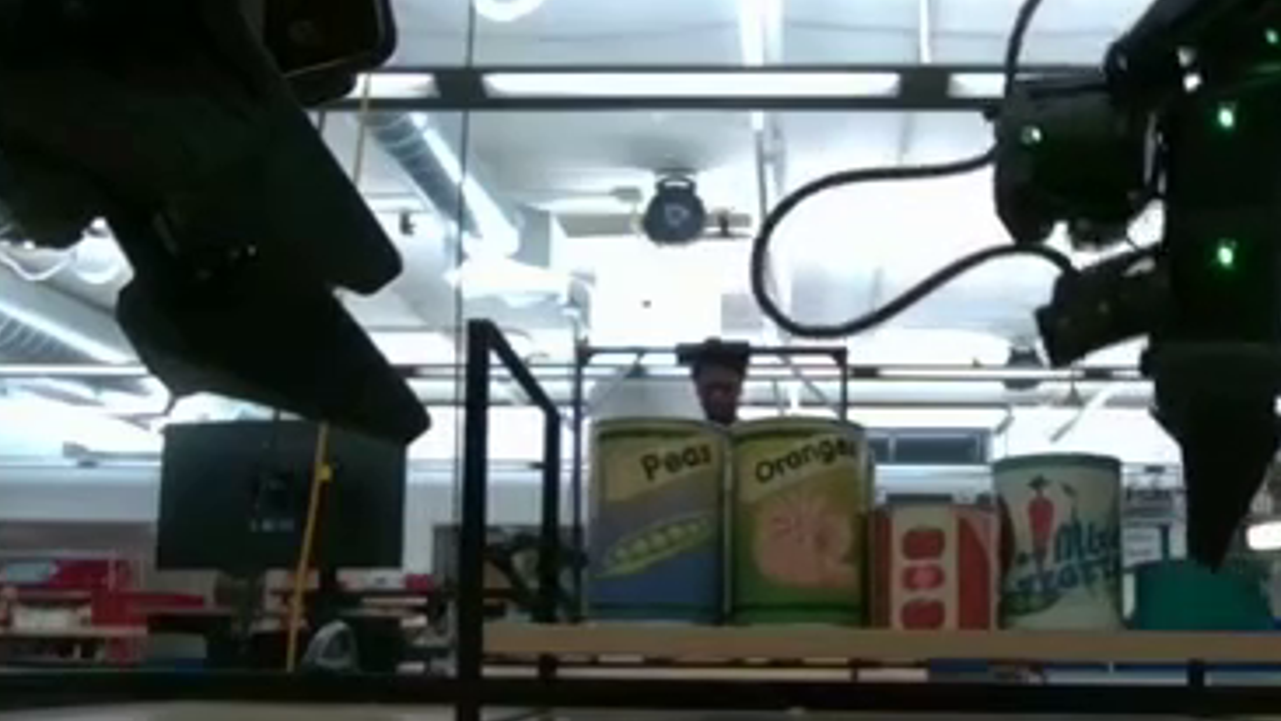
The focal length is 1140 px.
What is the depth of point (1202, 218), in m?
0.502
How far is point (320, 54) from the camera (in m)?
0.314
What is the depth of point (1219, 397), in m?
0.450
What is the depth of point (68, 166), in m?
0.280
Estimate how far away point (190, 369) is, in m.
0.304
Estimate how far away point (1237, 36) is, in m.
0.499
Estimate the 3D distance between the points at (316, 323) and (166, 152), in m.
0.093
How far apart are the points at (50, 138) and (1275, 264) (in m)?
0.458
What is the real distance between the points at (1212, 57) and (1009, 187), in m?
0.106
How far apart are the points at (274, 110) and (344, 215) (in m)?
0.024
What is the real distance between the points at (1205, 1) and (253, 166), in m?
0.421
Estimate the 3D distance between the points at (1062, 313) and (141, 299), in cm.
36.2
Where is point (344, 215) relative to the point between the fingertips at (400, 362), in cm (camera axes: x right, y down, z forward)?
0.1, -2.4, -3.7
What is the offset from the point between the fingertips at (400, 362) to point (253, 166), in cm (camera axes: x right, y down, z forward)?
-1.4, -3.2, -4.3
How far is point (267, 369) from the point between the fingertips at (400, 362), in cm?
5.7
